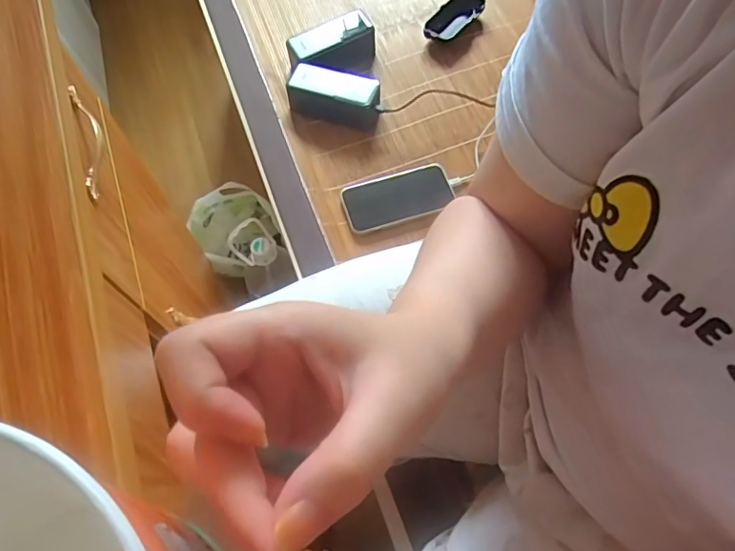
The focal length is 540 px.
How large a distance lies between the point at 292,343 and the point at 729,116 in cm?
19.8

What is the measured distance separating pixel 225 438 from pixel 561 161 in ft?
0.81

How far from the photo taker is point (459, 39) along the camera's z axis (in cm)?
82.2

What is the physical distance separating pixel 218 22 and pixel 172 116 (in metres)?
0.87

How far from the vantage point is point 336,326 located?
0.20 meters

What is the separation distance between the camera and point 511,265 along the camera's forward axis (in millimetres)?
340

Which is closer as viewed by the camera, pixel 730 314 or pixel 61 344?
pixel 730 314

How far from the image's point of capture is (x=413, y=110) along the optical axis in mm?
771

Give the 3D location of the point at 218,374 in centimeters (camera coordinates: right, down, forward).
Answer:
(-4.7, 3.1, 16.8)

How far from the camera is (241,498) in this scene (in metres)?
0.16

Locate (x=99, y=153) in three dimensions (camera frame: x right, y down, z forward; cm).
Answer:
(-25.3, -11.5, 50.1)

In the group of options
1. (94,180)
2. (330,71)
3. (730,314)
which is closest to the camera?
(730,314)

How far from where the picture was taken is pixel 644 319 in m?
0.30

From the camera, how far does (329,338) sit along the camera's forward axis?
0.19 m

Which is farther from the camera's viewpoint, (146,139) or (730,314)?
(146,139)

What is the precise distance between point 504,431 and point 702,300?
0.23 metres

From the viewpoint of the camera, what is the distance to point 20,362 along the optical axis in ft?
0.94

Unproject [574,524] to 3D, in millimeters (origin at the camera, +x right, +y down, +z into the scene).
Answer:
(156, 189, 414)

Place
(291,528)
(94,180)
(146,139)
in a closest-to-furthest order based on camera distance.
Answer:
(291,528) → (94,180) → (146,139)

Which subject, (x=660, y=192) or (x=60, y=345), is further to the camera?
(x=60, y=345)

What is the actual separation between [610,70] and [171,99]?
1.57 m

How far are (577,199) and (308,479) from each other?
0.25 m

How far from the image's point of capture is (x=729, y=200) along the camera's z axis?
0.24 meters
